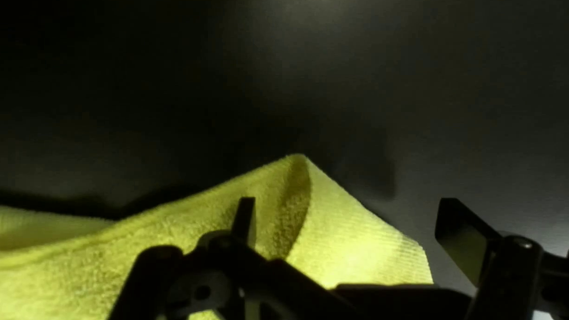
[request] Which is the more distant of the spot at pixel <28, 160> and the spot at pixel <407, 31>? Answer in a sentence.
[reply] Of the spot at pixel <28, 160> and the spot at pixel <407, 31>, the more distant from the viewpoint is the spot at pixel <407, 31>.
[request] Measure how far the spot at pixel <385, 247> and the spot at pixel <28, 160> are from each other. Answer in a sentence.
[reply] In the real scene, the spot at pixel <385, 247> and the spot at pixel <28, 160> are separated by 0.17 m, point to point.
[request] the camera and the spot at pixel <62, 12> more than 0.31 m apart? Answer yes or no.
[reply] no
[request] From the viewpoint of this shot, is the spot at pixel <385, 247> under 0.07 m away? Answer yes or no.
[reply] no
